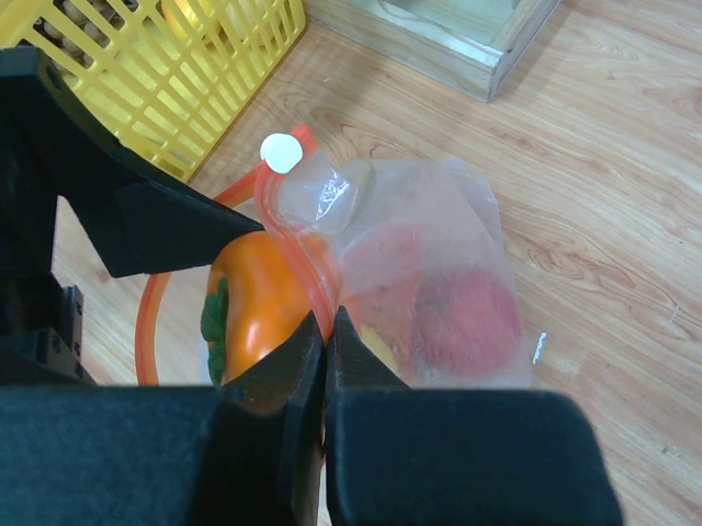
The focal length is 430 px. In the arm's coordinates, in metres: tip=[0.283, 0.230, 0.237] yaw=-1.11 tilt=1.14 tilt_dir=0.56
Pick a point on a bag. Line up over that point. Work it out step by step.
Bag: pixel (439, 209)
Where the gripper would land: (329, 316)
Gap right in the picture ≈ 0.046 m
Gap up in the picture ≈ 0.112 m
Picture right, in the arm's axes = (cos(yaw), sin(yaw)) = (cos(-1.11), sin(-1.11)) = (0.445, -0.896)
Picture up, in the arm's axes = (-sin(yaw), cos(yaw)) = (0.896, 0.445)
Move = gap right × picture right + gap up × picture up = 0.046 × (0.445, -0.896) + 0.112 × (0.896, 0.445) = (0.121, 0.009) m
New position = tip + move = (0.283, 0.230) + (0.121, 0.009) = (0.404, 0.239) m
Distance to move = √(0.121² + 0.009²) = 0.121 m
Already lined up (within 0.02 m)? 0.121 ≥ 0.02, so no
